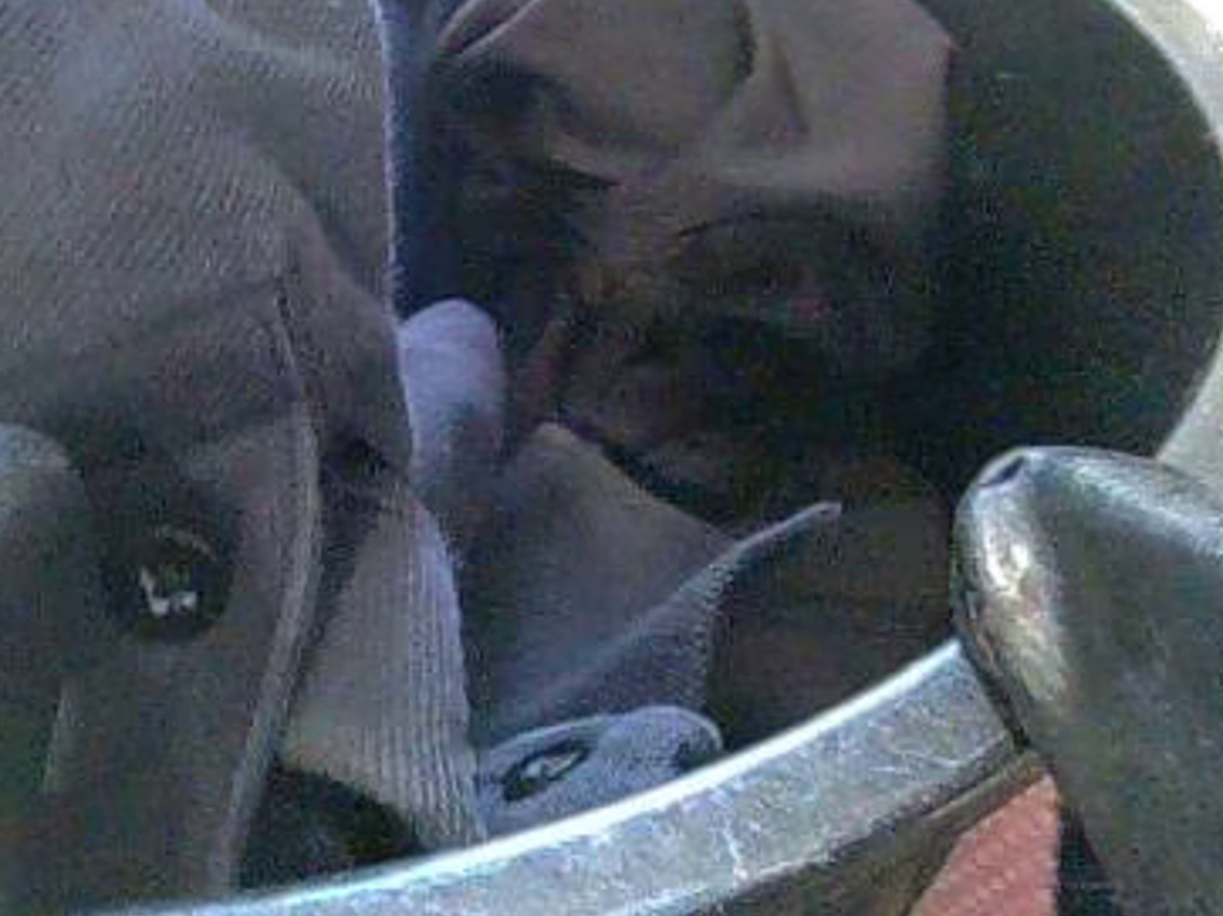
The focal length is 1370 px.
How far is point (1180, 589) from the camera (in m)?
0.075
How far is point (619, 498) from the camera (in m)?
0.201
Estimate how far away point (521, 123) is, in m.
0.217
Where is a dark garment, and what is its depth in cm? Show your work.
Position in the image: (690, 79)
Opposite edges: (440, 139), (940, 165)
Apparent span = √((940 - 440)² + (165 - 139)²) = 501 px
Physical span ≈ 7.9 cm
Depth = focal length × physical span / apparent span = 1370 × 7.9 / 501 = 21.6 cm
